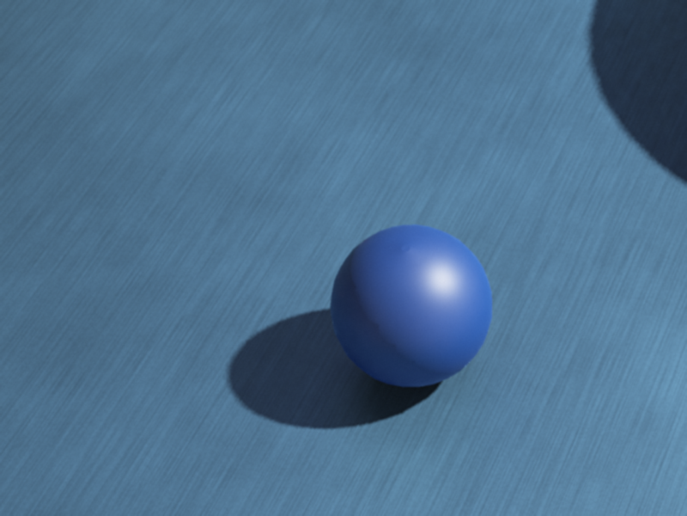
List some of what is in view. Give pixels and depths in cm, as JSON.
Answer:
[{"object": "ball", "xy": [411, 305], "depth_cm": 39.7}]

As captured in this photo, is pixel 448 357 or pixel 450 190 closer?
pixel 448 357

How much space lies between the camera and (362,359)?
40.7 cm

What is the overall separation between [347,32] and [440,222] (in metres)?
0.091

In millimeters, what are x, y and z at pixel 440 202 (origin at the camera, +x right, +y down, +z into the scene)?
(27, -15, 471)

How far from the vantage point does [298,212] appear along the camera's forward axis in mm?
473

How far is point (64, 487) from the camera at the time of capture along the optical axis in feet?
1.353

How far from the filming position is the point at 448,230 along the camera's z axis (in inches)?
18.22

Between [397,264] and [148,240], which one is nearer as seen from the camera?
[397,264]

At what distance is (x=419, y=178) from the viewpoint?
0.479 m

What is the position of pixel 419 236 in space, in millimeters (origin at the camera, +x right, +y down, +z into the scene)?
(18, -5, 406)

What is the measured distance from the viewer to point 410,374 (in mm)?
405

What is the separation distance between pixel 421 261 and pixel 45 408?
0.348 ft

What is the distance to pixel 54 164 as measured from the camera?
0.497m

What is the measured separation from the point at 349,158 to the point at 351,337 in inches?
3.72

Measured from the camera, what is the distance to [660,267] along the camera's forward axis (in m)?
0.446

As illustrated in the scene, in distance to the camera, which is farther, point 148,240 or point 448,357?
point 148,240

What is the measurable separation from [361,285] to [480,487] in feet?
0.181
